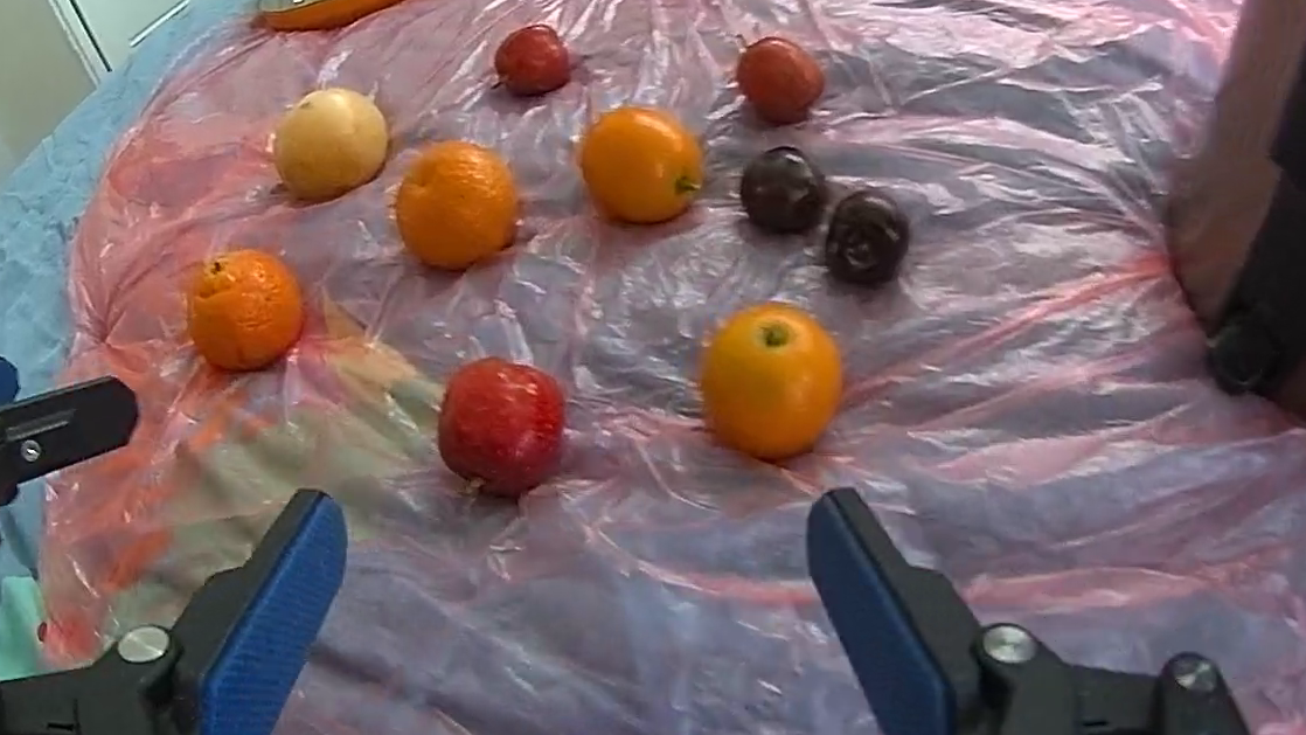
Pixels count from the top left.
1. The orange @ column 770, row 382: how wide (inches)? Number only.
1.4
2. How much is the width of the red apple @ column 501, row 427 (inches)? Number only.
1.3
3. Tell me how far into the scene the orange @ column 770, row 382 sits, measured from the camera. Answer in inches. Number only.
6.5
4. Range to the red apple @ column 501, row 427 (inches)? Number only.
7.0
